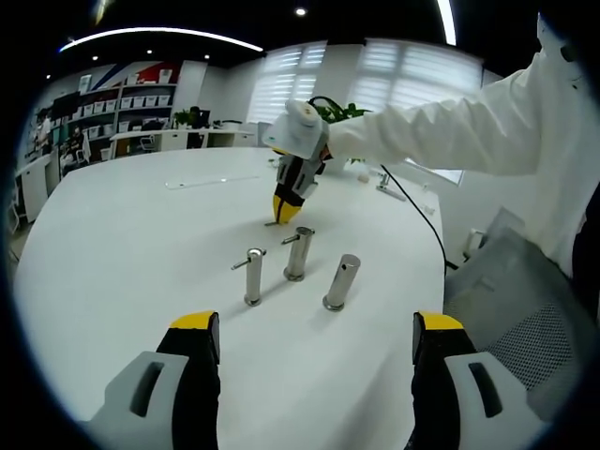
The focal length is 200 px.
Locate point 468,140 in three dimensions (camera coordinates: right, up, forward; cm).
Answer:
(22.1, 12.7, 19.8)

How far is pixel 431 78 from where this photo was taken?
62.32 inches

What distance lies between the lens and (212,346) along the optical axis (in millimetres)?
72

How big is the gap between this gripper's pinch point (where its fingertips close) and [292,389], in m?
0.072

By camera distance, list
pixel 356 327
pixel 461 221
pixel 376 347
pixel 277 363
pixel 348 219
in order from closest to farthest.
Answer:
pixel 277 363, pixel 376 347, pixel 356 327, pixel 348 219, pixel 461 221

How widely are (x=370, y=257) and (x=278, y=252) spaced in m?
0.156

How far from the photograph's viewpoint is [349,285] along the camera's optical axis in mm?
195

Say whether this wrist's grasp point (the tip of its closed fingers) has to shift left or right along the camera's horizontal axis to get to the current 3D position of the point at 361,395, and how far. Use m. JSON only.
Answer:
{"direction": "right", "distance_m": 0.038}

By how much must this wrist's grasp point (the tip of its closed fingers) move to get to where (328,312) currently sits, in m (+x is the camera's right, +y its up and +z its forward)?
(0.014, -0.033, 0.088)

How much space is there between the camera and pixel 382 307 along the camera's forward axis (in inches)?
8.94

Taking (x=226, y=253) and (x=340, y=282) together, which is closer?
(x=340, y=282)

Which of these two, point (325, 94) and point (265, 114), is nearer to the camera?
point (325, 94)

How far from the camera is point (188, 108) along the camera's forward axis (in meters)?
3.540

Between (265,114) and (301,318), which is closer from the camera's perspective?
(301,318)

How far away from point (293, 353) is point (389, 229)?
0.391 meters

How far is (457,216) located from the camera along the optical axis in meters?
1.852

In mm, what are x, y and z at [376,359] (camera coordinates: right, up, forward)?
(62, -128, 158)

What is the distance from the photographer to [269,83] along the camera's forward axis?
3088 millimetres

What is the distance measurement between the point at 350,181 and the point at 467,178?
1.808m

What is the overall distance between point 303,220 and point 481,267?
34.7 cm

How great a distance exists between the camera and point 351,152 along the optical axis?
291 millimetres

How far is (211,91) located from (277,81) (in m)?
2.380

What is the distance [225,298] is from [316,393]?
0.422 ft

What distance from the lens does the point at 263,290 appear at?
211 millimetres

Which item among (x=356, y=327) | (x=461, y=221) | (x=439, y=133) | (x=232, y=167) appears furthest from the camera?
(x=461, y=221)

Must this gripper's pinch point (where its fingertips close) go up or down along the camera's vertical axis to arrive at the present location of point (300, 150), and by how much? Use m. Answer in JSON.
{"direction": "up", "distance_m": 0.161}

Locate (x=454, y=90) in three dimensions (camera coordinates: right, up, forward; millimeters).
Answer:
(1684, 1652, 1479)
